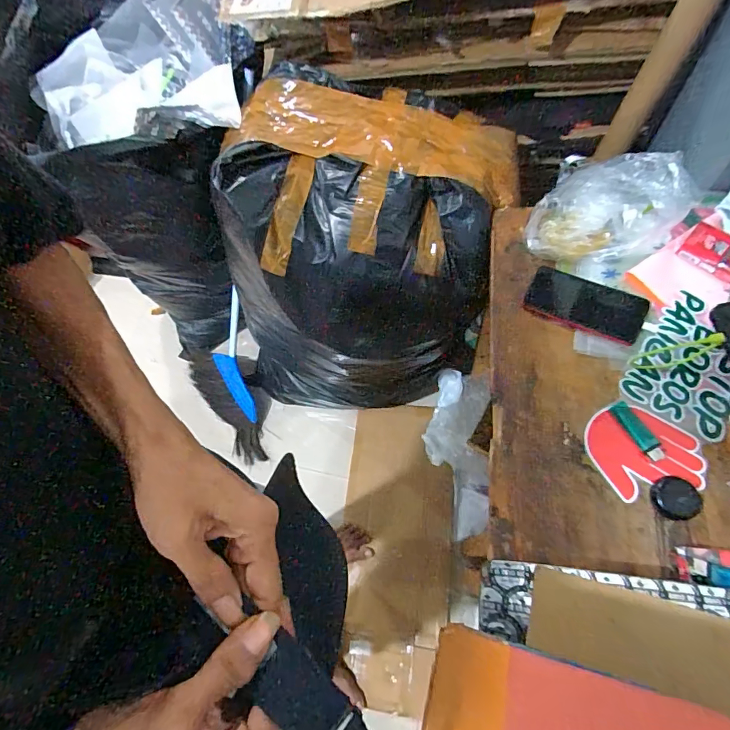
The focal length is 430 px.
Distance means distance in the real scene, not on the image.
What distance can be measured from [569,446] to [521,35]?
0.840 meters

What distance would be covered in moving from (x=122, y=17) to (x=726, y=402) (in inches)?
54.28

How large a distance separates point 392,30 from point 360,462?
1.062 metres

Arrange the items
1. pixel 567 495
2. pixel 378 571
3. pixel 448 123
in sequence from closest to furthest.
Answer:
pixel 567 495, pixel 448 123, pixel 378 571

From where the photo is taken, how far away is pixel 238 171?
0.696m

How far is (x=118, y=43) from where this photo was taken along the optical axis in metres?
1.039

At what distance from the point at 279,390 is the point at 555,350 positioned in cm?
90.8

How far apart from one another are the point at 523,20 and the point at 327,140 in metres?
0.491

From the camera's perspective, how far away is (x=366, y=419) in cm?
133.4

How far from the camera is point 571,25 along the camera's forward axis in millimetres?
868

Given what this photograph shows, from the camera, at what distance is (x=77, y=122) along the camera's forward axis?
0.851 m

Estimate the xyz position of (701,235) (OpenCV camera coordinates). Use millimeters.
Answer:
(478, -184, 618)

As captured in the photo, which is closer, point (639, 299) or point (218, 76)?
point (639, 299)

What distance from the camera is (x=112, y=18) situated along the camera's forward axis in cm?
101.2

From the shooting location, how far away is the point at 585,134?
3.380ft

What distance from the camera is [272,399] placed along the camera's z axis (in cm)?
141.9

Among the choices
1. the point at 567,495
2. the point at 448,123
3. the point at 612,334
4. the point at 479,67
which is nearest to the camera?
the point at 567,495

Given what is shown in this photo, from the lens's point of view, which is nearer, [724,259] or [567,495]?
[567,495]

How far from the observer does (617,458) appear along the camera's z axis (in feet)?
1.737

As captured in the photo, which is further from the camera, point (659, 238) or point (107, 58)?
point (107, 58)

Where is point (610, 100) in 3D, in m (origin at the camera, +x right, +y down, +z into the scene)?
(0.578, -0.623, 1.026)

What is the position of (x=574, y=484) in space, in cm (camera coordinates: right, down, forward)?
(25.4, 14.5, 52.7)

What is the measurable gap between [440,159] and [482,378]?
602 mm
